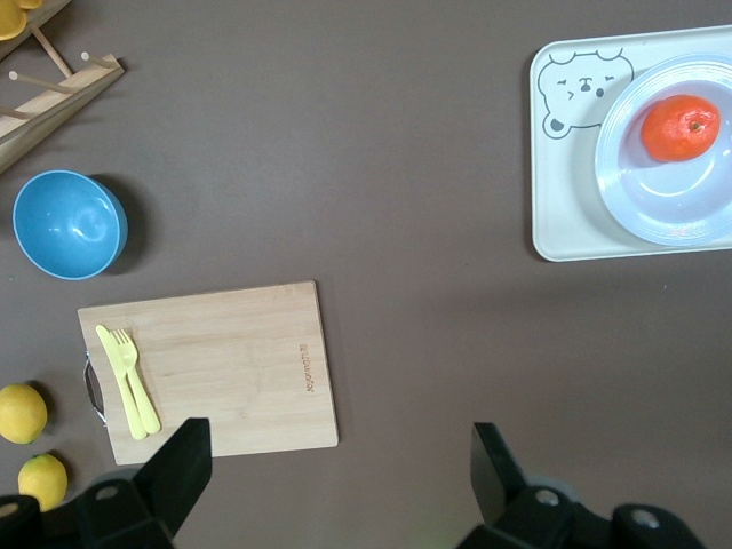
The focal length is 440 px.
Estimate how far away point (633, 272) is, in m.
0.581
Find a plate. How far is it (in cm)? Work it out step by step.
Location: (669, 203)
Opposite edges: (663, 62), (663, 245)
Span in the image = 245 − 62 = 183 px
Physical span ≈ 22.3 cm
Depth = focal length × physical span ÷ span in the image = 440 × 22.3 ÷ 183 = 53.6 cm
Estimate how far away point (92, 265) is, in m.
0.572
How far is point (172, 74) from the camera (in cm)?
55.5
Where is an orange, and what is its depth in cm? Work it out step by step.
Location: (679, 128)
Opposite edges: (680, 95), (680, 160)
Span in the image = 160 − 95 = 65 px
Physical span ≈ 7.4 cm
Depth = focal length × physical span ÷ span in the image = 440 × 7.4 ÷ 65 = 50.1 cm
